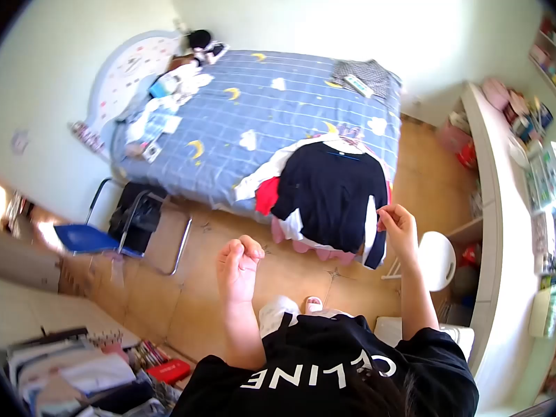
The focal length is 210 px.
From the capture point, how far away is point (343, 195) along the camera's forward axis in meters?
1.011

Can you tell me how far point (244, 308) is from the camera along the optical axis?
0.324 metres

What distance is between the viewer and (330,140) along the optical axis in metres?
1.149

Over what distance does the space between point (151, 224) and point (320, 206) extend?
101.8 centimetres

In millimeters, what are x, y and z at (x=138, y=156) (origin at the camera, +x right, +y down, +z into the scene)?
(-1004, -371, 1268)

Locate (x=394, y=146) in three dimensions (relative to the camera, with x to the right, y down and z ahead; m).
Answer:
(0.713, -0.382, 1.141)

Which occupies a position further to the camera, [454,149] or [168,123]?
[454,149]

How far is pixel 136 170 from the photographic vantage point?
4.182 feet

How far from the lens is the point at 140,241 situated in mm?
1170

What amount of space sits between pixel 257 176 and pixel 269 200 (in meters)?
0.151

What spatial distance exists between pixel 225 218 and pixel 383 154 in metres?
1.198

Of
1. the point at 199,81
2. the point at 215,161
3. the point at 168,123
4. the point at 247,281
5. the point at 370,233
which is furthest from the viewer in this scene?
the point at 199,81

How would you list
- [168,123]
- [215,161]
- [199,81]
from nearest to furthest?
1. [215,161]
2. [168,123]
3. [199,81]

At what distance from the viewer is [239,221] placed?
1.618 meters

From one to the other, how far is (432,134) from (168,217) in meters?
2.494

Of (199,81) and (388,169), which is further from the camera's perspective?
(199,81)

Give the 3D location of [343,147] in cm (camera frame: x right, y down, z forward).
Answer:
(36.5, -34.2, 112.0)

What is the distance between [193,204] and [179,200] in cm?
13.3

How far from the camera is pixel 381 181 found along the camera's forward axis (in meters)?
1.030

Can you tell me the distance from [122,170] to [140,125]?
366mm

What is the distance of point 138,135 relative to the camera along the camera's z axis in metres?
1.261

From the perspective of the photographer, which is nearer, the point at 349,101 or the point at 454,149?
the point at 349,101

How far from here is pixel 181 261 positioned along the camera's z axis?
1480 millimetres
